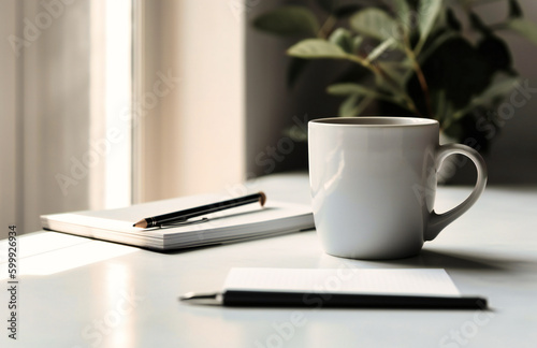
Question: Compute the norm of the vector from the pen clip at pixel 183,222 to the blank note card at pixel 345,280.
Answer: about 15.5 cm

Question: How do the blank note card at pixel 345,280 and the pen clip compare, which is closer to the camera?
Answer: the blank note card

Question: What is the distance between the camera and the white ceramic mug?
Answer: about 63.6 cm

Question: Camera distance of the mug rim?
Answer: about 69.5 cm

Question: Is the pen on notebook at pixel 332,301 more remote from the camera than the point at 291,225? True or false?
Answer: false

